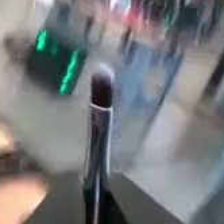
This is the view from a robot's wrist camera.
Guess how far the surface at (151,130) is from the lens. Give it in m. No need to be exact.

Around 4.12 m.

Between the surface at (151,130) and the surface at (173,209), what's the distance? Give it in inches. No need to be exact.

roughly 52 in

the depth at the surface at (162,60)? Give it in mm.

Depth: 4133 mm.

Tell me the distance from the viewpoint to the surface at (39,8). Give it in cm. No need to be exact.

459 cm from the camera.

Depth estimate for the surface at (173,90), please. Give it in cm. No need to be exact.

Maybe 424 cm.

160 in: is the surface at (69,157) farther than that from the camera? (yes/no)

no

